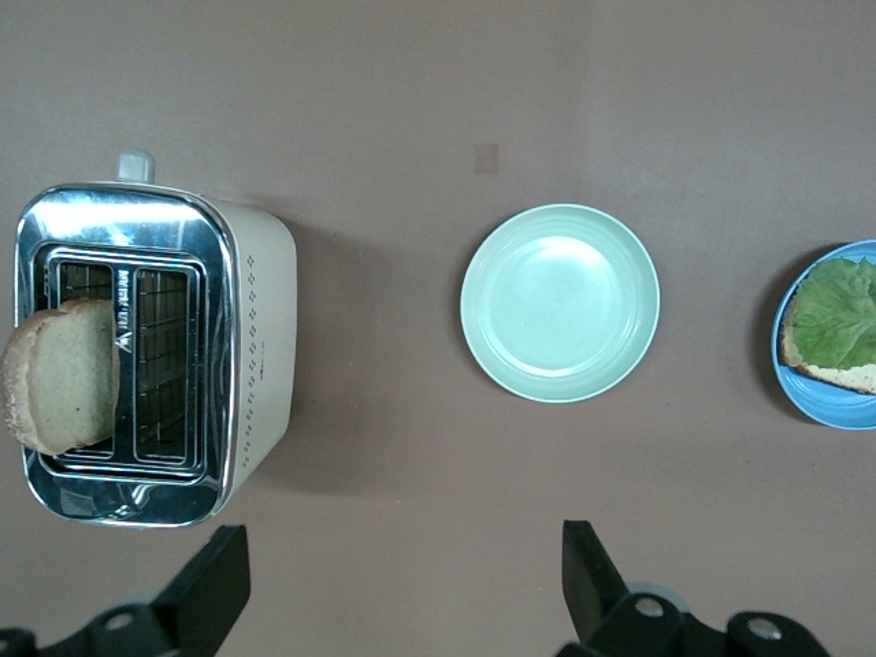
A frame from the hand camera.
What's the remaining forward stroke to the toaster at pixel x=262, y=330? A rough figure will do. Don't use digits.

two hundred sixty millimetres

In the camera on the hand, the toaster at pixel x=262, y=330 is how much up or down from the gripper center line? A rough figure will do. Don't use digits.

forty-three millimetres up

Does the end effector have to travel left to line up with the toaster at pixel x=262, y=330?

yes

